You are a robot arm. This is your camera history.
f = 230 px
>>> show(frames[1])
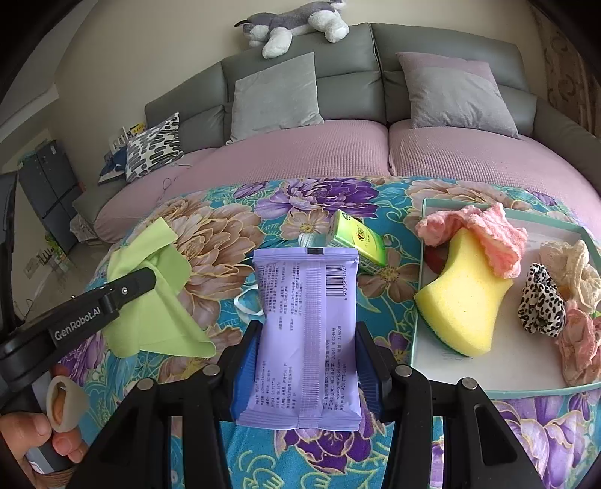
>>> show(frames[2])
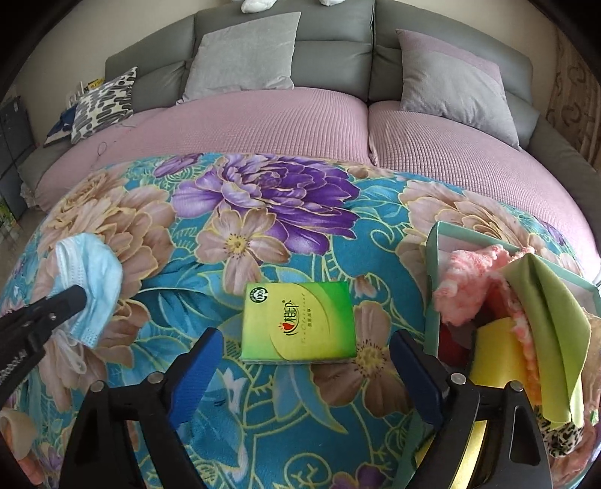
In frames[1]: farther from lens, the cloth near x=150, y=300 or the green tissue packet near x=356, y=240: green tissue packet
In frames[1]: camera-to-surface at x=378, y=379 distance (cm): 7.0
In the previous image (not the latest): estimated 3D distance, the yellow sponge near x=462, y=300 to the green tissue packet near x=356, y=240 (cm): 11.2
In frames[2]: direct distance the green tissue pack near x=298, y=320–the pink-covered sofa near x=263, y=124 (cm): 36.7
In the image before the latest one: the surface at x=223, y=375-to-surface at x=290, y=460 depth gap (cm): 5.7
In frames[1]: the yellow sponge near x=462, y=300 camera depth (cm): 13.9
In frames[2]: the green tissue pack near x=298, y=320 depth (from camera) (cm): 12.3
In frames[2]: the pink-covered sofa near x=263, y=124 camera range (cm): 35.1
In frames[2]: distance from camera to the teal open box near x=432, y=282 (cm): 14.1
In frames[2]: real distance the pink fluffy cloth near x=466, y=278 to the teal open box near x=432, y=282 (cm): 3.4
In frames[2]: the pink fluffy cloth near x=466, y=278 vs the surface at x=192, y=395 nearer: surface at x=192, y=395
